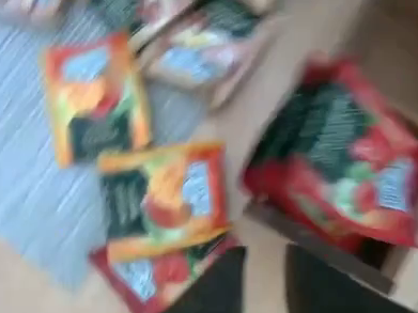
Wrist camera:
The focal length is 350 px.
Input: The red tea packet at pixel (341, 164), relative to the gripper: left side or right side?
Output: Right
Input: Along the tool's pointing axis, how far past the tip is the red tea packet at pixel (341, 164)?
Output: 0.045 meters
